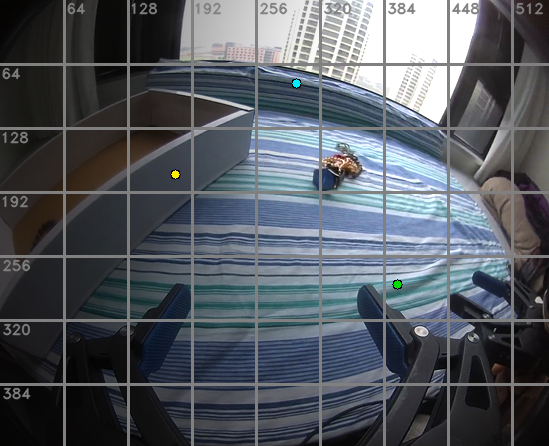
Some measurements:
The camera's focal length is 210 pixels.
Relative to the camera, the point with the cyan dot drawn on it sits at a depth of 55.0 cm.
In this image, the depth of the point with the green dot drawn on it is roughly 25.8 cm.
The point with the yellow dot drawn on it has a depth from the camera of 24.1 cm.
